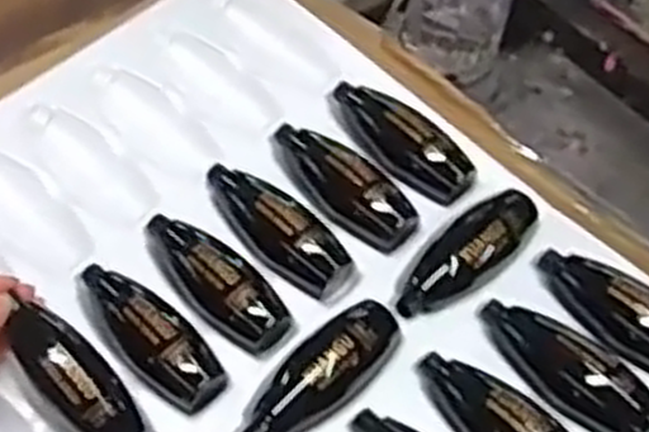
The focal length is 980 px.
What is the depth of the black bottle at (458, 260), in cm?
54.6
